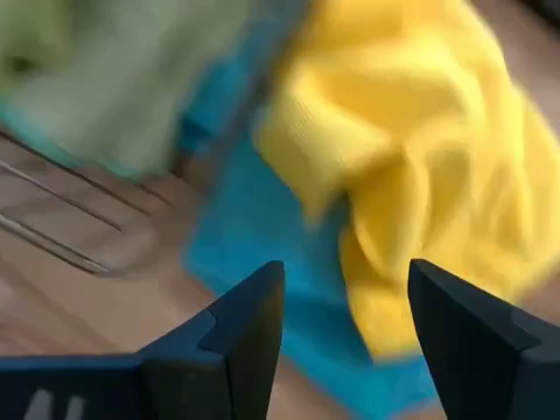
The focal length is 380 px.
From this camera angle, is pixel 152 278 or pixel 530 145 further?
pixel 152 278

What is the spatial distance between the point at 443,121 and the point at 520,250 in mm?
98

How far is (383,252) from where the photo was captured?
19.7 centimetres

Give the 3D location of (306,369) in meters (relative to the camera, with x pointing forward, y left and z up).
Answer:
(0.247, -0.018, -0.105)

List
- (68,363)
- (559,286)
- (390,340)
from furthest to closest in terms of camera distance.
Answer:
(559,286) → (390,340) → (68,363)

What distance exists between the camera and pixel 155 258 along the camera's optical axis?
0.265m

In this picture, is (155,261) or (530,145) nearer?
(530,145)

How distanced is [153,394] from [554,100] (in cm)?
31.3

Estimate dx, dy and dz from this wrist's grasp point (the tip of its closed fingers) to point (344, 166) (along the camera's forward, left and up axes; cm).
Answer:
(6.8, -1.1, 3.9)

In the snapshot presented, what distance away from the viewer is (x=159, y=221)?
0.867 feet

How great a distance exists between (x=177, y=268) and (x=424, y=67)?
19.8cm

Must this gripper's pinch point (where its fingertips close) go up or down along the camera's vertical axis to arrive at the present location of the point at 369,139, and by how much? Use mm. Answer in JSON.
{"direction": "up", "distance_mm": 53}

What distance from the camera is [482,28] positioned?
199mm

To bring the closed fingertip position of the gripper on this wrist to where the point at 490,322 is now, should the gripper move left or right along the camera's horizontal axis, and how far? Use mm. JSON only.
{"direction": "right", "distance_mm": 18}

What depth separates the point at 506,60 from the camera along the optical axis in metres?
0.251

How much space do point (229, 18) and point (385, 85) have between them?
0.099 metres

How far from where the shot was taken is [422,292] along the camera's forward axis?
9.1 centimetres

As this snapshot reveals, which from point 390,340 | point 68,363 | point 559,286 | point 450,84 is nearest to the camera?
point 68,363

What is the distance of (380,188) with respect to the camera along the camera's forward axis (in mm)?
192

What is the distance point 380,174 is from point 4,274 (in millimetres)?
256

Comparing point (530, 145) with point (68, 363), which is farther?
point (530, 145)

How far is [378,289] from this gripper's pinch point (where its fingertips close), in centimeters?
11.0

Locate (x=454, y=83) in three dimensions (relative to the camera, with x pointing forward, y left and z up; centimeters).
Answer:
(18.5, -8.9, 6.4)

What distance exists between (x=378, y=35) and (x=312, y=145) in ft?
0.242

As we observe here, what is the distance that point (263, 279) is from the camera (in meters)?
0.090

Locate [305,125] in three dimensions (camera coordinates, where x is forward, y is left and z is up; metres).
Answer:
(0.183, -0.013, 0.041)

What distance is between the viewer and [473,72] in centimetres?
19.5
